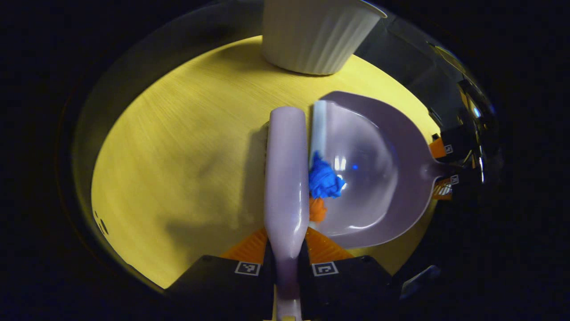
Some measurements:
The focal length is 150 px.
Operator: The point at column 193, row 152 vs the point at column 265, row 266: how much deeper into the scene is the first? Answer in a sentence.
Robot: Depth-wise, the point at column 193, row 152 exceeds the point at column 265, row 266 by 0.085 metres.
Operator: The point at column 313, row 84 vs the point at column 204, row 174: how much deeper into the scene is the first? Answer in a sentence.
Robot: Depth-wise, the point at column 313, row 84 exceeds the point at column 204, row 174 by 0.059 metres.
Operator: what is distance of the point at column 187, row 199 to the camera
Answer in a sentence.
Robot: Relative to the camera, the point at column 187, row 199 sits at a depth of 0.144 metres.
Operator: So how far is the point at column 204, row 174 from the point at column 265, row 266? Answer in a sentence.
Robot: distance from the point at column 204, row 174 to the point at column 265, row 266 is roughly 0.135 metres
